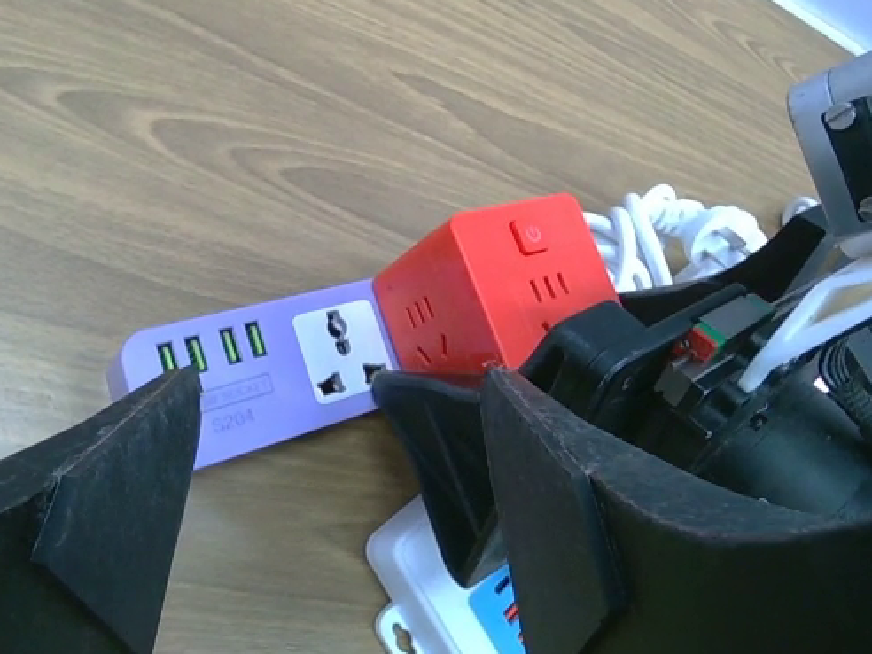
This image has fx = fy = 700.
Fingertips to the white power strip at pixel (x=447, y=628), what's the distance? Tell me briefly. -> Approximately 5.6 inches.
teleop check: sideways distance from claw to the purple power strip at pixel (x=286, y=365)? Tell me briefly. -> 0.9 inches to the left, more or less.
If we only count the gripper's forward direction, how far is the purple power strip at pixel (x=286, y=365) from the fingertips? Tell me briefly. -> Something like 2.2 inches.
